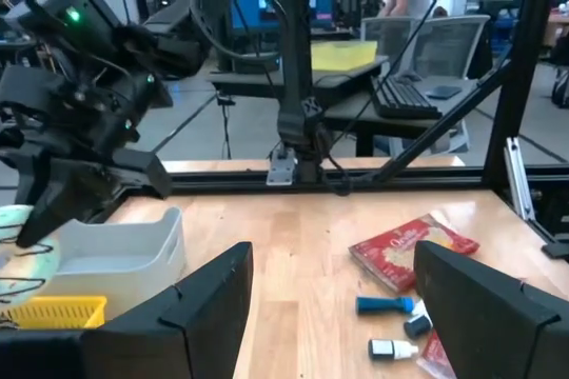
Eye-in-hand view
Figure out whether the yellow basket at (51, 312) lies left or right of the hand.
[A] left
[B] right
[A]
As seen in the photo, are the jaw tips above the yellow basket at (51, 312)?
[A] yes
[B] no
[A]
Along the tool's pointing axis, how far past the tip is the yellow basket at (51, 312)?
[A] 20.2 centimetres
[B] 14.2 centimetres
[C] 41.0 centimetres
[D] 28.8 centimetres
[A]
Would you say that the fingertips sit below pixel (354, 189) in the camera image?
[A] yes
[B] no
[A]
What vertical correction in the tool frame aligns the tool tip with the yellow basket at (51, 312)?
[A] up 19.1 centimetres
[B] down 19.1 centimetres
[B]
